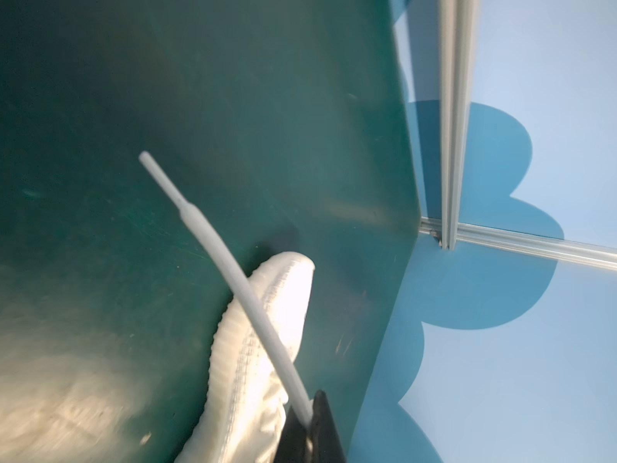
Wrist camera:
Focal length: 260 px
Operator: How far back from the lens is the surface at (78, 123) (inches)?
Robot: 4.3
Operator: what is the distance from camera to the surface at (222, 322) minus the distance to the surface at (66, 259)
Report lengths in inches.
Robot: 2.9
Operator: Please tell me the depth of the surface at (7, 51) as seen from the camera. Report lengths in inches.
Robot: 3.6
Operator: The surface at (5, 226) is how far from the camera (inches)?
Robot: 3.8
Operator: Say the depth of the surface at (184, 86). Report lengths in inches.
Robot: 5.6
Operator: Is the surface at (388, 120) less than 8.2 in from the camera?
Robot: No
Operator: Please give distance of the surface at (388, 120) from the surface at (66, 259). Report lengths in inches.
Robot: 15.0
